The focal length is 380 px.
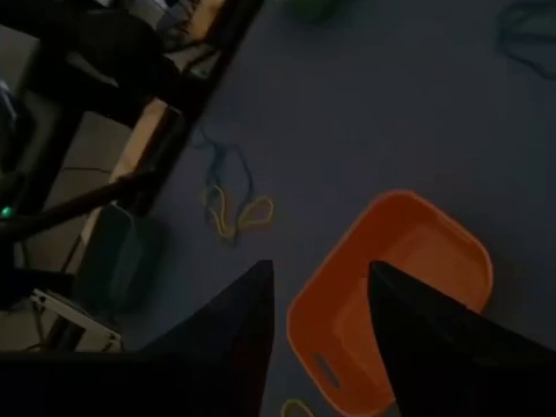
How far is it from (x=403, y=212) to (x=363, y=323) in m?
0.11

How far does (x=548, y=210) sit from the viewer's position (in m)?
0.26

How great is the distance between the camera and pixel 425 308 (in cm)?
7.3

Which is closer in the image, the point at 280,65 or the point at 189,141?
the point at 280,65

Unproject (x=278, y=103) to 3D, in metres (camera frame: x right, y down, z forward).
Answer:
(0.001, -0.133, 0.477)

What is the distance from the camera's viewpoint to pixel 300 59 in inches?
18.57

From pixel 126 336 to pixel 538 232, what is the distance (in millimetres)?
546

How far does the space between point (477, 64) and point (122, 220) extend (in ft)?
1.65

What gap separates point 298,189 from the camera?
42.2cm

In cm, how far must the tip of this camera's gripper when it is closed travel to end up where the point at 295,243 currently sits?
29.7

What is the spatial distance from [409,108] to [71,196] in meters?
0.85

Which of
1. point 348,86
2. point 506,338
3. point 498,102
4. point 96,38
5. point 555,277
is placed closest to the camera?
point 506,338

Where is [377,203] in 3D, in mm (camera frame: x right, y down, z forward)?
(76, -4, 284)

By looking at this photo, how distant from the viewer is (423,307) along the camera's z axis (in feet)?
0.24

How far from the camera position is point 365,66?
15.87 inches

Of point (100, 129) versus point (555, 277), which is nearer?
point (555, 277)

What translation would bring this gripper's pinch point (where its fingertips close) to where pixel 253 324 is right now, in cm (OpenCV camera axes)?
(-1.9, 0.3, -3.7)

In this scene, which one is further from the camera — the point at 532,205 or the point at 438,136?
the point at 438,136

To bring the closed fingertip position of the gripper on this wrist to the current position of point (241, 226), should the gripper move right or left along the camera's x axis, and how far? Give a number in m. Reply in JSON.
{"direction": "left", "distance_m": 0.059}

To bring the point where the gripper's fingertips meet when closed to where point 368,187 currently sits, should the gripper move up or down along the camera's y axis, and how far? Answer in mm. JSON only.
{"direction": "up", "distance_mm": 40}

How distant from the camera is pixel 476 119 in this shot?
312 millimetres

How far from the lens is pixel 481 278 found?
0.28 metres

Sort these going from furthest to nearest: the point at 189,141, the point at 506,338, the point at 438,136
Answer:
the point at 189,141, the point at 438,136, the point at 506,338

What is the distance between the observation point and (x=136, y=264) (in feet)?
1.76

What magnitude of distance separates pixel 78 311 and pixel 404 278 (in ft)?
1.97

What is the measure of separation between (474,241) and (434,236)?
0.233ft

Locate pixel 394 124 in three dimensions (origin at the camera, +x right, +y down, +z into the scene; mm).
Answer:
(114, -82, 363)
